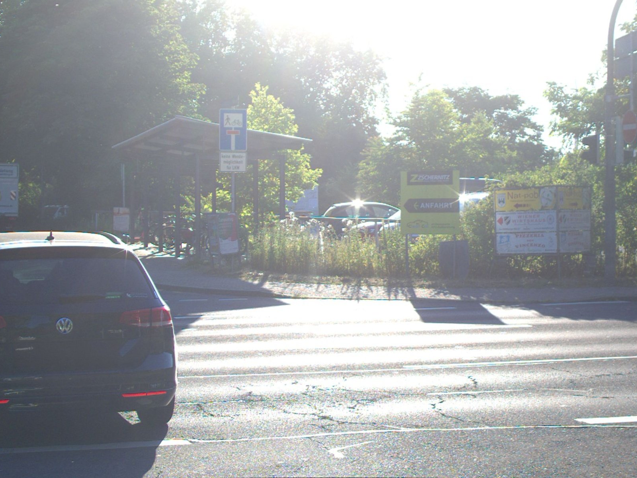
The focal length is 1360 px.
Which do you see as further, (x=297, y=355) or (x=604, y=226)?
(x=604, y=226)

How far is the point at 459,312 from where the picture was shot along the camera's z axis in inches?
867

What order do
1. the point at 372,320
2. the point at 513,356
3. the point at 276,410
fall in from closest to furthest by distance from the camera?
the point at 276,410 → the point at 513,356 → the point at 372,320

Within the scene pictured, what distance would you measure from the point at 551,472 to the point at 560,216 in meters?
18.1

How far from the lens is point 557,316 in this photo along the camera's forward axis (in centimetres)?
2094

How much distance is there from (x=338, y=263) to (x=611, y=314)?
8.75 m

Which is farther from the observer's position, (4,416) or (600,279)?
(600,279)

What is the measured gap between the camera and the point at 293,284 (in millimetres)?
27268

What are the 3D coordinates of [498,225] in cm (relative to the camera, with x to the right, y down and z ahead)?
(359, -26, 2721)

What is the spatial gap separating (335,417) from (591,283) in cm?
1674

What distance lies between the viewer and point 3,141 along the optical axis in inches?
3011

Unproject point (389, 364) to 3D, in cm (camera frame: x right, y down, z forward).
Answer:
(77, 137, 1492)

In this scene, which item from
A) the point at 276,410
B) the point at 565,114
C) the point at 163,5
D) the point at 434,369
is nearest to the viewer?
the point at 276,410

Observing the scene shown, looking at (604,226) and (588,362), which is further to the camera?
(604,226)

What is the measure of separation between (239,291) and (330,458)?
1662 cm

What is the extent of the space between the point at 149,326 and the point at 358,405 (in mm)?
3284

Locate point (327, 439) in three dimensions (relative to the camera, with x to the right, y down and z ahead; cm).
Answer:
(7, 146, 1001)

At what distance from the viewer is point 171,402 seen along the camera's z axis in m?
9.00

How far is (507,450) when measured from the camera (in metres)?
9.39

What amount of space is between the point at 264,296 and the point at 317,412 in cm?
1333

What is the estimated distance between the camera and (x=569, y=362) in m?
15.0

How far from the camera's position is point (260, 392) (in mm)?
12680

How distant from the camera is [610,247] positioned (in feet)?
90.8
